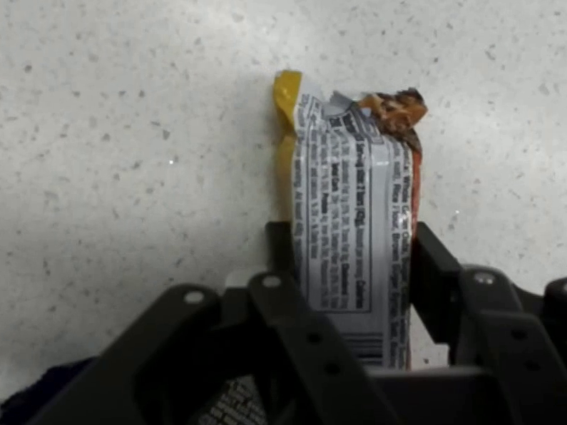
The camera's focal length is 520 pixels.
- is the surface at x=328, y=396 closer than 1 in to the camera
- no
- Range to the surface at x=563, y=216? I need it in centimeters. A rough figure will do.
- Roughly 19 cm from the viewpoint.
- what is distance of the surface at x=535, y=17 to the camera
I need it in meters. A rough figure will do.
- It's about 0.18 m away.
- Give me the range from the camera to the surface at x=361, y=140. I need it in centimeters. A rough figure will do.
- I'd say 15 cm.
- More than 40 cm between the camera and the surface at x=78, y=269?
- no
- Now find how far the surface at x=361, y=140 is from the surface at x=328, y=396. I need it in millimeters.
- 88 mm
